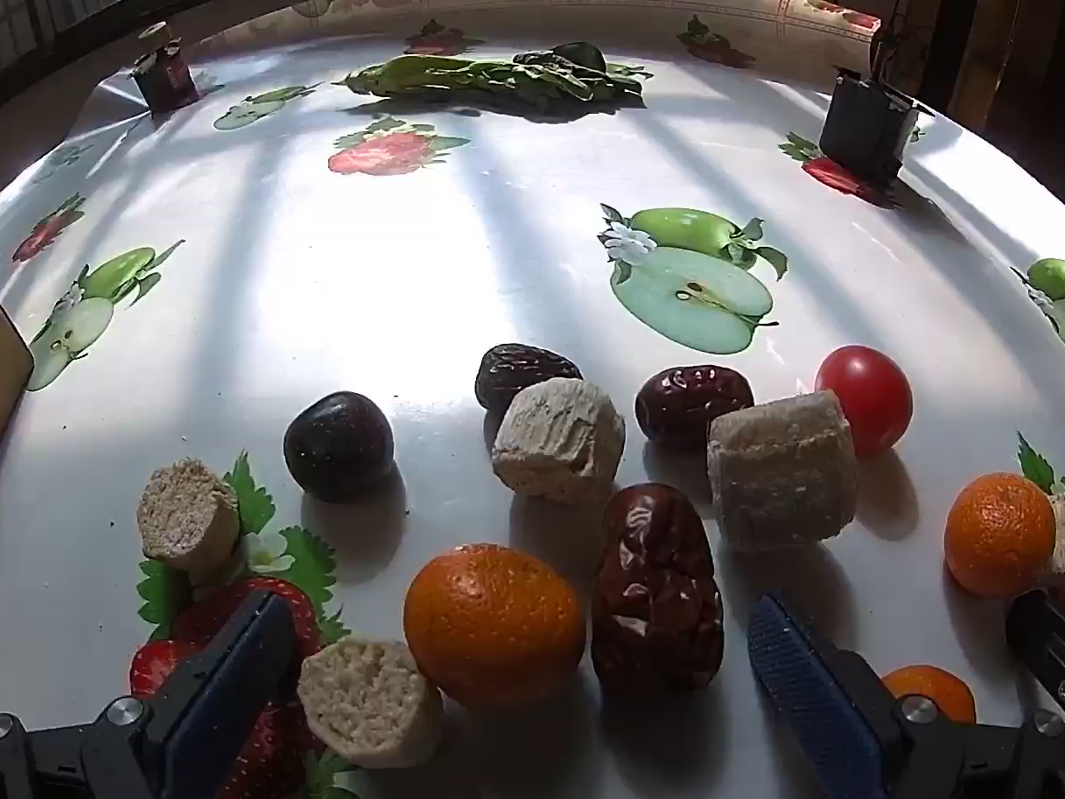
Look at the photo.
[request] A person stands across from the camera looking straight at it. To that person, is the tan chunk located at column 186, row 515 on the left or right side of the orange located at column 493, row 626?
[reply] right
[request] A box must be placed so both the tan chunk and the orange located at column 493, row 626 are to its right in the image. Which one should it sit just beside, the orange located at column 493, row 626 or the tan chunk?
[reply] the tan chunk
